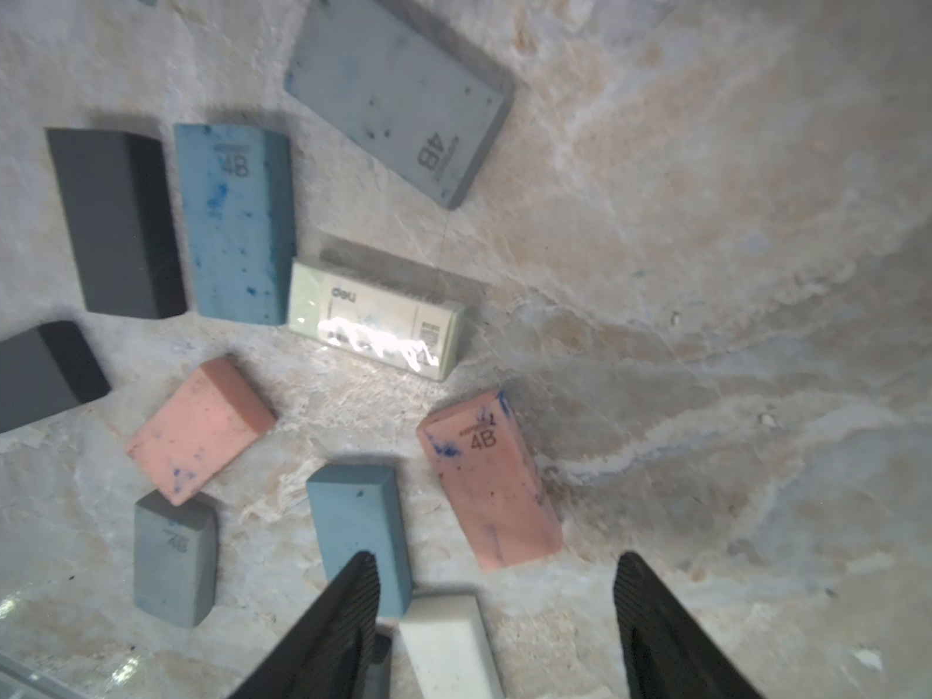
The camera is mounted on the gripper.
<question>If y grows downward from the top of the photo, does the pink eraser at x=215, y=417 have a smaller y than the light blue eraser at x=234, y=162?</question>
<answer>No.</answer>
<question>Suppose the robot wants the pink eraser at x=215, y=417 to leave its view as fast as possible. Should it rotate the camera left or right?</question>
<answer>Right.</answer>
